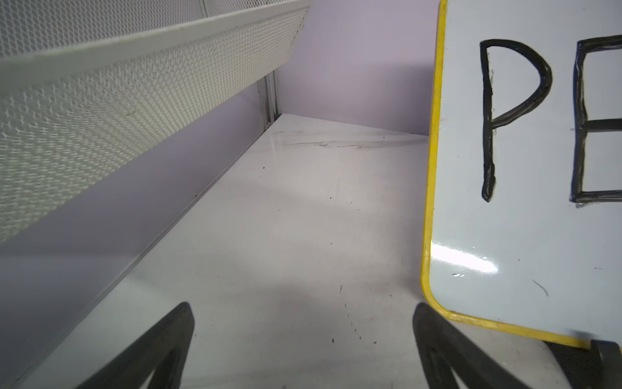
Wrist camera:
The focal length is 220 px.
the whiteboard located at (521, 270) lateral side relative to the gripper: Right.
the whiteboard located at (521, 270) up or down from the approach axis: Down.
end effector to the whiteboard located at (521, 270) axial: 5.6 cm.
